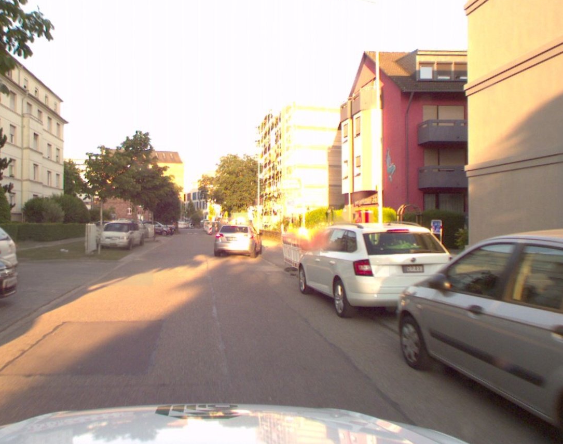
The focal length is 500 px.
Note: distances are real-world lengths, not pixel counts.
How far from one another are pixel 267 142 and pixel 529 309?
7036 centimetres

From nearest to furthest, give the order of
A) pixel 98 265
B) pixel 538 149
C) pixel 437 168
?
pixel 98 265
pixel 538 149
pixel 437 168

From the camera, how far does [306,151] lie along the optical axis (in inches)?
2101

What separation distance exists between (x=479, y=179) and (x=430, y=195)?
15.6m

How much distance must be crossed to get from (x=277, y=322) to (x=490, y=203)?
13058 mm

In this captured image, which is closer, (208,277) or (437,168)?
(208,277)

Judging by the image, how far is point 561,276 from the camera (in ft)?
13.4

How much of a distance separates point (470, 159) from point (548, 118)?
4021 millimetres

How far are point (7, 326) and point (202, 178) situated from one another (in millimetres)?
60946

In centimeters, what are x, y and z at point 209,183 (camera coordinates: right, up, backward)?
(-1026, 514, -6791)

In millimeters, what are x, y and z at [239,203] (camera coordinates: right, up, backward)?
(-5855, 2348, -64621)

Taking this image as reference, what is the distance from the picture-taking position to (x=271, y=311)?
8398 millimetres

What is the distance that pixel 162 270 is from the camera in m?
14.5

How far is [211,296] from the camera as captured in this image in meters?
9.58

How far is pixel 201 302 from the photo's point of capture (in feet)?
29.0

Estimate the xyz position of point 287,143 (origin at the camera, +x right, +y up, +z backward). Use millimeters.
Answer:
(59, 7744, -51261)

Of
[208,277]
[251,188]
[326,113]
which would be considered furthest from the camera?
[251,188]

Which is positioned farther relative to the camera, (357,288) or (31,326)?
(357,288)

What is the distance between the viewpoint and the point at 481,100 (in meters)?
18.8

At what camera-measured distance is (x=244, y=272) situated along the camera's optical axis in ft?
47.4

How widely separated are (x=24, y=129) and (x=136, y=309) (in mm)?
43099

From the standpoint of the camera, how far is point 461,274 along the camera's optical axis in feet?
17.7

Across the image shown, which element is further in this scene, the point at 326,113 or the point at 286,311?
the point at 326,113
